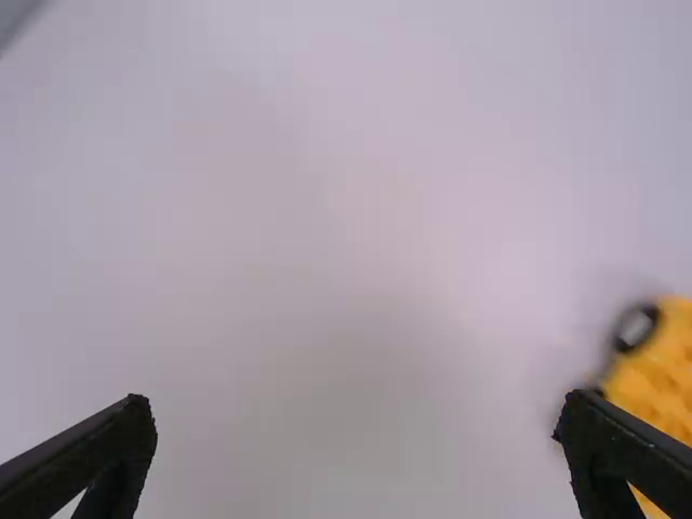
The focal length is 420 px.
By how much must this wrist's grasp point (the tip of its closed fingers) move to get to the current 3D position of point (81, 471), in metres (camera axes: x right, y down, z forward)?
(-0.047, 0.001, -0.024)

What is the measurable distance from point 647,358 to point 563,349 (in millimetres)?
37

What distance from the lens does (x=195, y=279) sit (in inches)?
9.52

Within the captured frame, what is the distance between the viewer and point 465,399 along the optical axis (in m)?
0.22

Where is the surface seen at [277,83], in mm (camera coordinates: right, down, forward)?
(-46, -105, 246)

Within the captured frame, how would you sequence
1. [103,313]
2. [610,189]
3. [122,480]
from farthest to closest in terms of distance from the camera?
[103,313] > [610,189] > [122,480]

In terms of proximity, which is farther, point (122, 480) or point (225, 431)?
point (225, 431)

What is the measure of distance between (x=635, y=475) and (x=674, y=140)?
0.22 m

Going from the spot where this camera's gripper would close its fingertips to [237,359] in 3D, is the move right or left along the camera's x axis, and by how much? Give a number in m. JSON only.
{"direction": "left", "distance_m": 0.066}

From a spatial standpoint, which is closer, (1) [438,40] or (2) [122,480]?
(2) [122,480]

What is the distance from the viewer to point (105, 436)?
3.03 inches

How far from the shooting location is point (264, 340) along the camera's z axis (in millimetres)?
235

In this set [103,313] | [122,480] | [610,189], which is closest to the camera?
[122,480]

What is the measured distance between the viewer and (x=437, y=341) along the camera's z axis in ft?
0.74

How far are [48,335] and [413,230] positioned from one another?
22.4 centimetres

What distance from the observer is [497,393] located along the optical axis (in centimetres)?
22.0

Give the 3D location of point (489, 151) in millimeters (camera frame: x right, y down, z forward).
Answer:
(73, -61, 230)

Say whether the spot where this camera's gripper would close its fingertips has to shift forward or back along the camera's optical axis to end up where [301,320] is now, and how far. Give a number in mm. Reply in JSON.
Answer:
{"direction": "forward", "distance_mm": 139}

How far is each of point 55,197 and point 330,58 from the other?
0.612 ft

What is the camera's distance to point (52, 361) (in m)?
0.25

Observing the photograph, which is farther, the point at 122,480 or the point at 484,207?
the point at 484,207

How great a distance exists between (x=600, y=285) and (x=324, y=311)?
0.15 metres

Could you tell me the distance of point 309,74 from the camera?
0.24 metres

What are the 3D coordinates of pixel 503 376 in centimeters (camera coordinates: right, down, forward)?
(7.7, 5.9, 22.0)

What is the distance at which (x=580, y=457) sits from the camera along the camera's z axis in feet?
0.28

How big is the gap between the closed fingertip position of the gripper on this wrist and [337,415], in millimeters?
141

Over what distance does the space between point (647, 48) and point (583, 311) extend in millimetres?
147
